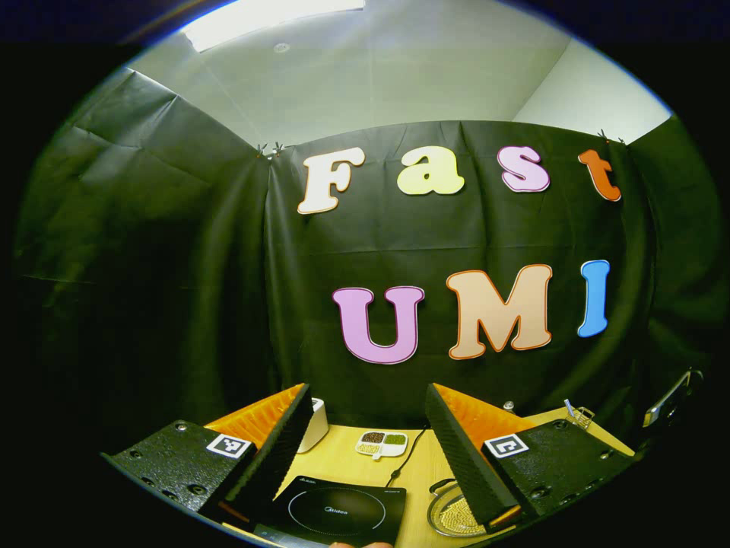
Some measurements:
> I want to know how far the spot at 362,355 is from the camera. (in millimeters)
Relative to the camera, the spot at 362,355 sits at a depth of 794 millimeters.
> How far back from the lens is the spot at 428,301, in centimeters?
The spot at 428,301 sits 74.5 centimeters from the camera.
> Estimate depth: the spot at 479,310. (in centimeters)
From where the picture was taken, the spot at 479,310 is about 67.8 centimeters away.
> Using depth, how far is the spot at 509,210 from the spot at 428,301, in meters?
A straight line from the spot at 509,210 to the spot at 428,301 would be 0.445 meters long.
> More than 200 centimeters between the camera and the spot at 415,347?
nope
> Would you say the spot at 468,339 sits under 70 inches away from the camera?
yep
